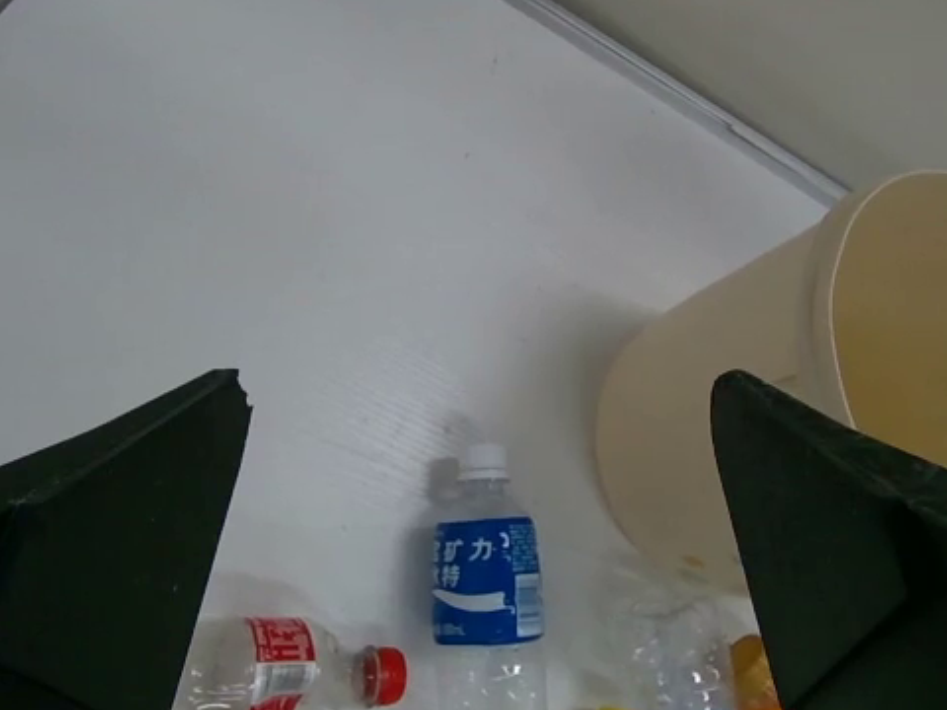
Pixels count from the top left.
the blue label at <486, 565>, width
6.1cm
